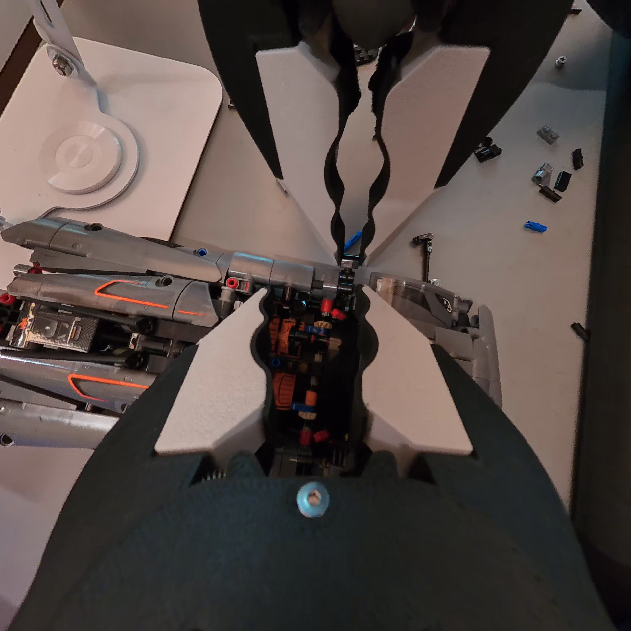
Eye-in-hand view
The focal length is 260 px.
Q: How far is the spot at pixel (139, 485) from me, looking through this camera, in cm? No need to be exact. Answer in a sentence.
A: The distance between the lens and the spot at pixel (139, 485) is 5 cm.
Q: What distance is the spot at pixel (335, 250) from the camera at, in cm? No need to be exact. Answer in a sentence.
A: The camera is separated from the spot at pixel (335, 250) by 14 cm.
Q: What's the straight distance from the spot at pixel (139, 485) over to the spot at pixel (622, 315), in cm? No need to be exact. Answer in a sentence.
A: A string stretched from the spot at pixel (139, 485) to the spot at pixel (622, 315) would measure 29 cm.
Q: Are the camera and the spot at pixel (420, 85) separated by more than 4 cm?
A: yep
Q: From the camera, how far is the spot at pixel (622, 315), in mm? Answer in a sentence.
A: The depth of the spot at pixel (622, 315) is 189 mm.
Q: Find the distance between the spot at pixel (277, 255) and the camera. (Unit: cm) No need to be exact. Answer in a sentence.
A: The estimated depth of the spot at pixel (277, 255) from the camera is 21 cm.
